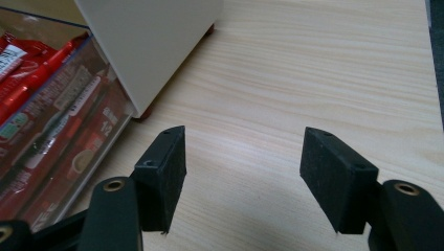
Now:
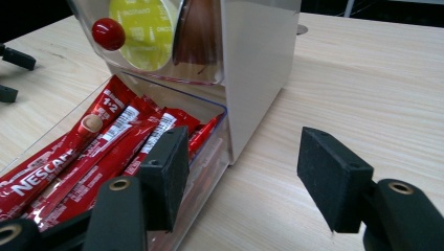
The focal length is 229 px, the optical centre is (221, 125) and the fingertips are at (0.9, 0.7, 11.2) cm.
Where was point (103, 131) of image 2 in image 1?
out of view
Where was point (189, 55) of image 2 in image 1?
out of view
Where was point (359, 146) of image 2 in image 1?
[300, 86]
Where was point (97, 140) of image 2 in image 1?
out of view
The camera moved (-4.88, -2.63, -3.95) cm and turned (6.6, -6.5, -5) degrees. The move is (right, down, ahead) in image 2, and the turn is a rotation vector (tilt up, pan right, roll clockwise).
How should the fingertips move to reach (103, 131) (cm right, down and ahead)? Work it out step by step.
Same point in image 1: out of view, so can't triangulate
Estimated depth ≈ 18.3 cm
Right of the camera ≈ -9.6 cm
Down from the camera ≈ 0.5 cm
From the fingertips = (right, down, depth) - fingertips = (-9.6, 0.5, 18.3) - (0.9, 0.7, 11.2) = (-10.5, -0.2, 7.1) cm
Is that point where the fingertips would close? no
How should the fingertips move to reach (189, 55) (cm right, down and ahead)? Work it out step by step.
Same point in image 1: out of view, so can't triangulate
Estimated depth ≈ 13.5 cm
Right of the camera = (x - centre x) * depth / focal length = (189 - 221) * 13.5 / 229 = -1.9 cm
Down from the camera = (y - centre y) * depth / focal length = (55 - 125) * 13.5 / 229 = -4.1 cm
From the fingertips = (right, down, depth) - fingertips = (-1.9, -4.1, 13.5) - (0.9, 0.7, 11.2) = (-2.8, -4.8, 2.3) cm
Is that point where the fingertips would close? no
